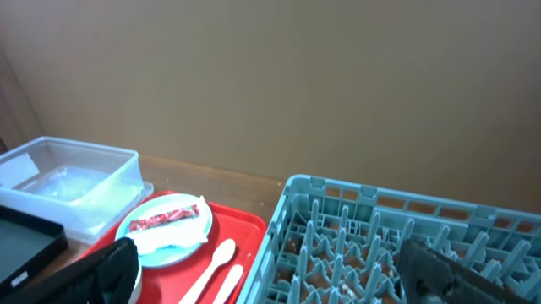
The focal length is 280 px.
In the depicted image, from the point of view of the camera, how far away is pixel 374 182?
0.61m

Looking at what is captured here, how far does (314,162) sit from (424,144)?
0.740 ft

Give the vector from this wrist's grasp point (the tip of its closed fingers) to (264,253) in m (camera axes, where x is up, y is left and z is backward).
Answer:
(-0.113, 0.005, -0.300)

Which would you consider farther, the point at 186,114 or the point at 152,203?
the point at 186,114

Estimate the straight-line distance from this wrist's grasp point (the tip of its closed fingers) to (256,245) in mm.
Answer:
443

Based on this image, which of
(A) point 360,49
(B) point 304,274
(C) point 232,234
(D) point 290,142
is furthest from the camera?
(D) point 290,142

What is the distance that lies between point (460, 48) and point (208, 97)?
1.604 ft

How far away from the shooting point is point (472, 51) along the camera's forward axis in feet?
1.42

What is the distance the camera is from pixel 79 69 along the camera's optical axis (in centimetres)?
70.8

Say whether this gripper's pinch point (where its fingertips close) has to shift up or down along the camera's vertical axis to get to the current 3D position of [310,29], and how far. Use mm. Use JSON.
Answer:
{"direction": "up", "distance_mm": 255}

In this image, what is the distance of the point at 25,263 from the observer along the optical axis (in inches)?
17.83

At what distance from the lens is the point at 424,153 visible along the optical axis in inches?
21.36

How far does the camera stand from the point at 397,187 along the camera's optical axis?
23.57 inches

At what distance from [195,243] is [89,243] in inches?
8.59

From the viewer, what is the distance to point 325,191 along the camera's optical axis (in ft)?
1.80

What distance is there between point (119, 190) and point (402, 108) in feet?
1.95

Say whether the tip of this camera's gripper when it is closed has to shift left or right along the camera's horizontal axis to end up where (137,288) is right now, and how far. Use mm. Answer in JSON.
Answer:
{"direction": "left", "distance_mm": 202}

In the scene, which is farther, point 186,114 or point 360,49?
point 186,114

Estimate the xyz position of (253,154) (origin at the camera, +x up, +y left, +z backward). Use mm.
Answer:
(-7, 36, -673)

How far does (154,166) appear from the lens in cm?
74.7

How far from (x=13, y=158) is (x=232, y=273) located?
588 millimetres

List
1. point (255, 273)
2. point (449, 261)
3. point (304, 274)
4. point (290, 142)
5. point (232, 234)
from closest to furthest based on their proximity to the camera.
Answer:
point (449, 261), point (255, 273), point (304, 274), point (232, 234), point (290, 142)

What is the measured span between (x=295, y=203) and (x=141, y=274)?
0.981 feet

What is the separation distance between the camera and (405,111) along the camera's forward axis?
0.51m

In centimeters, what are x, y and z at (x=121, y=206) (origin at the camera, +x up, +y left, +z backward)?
(-12.1, 32.0, -59.6)

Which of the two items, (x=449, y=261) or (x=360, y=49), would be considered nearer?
(x=449, y=261)

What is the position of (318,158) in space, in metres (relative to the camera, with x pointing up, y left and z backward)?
(-0.016, -0.115, -0.624)
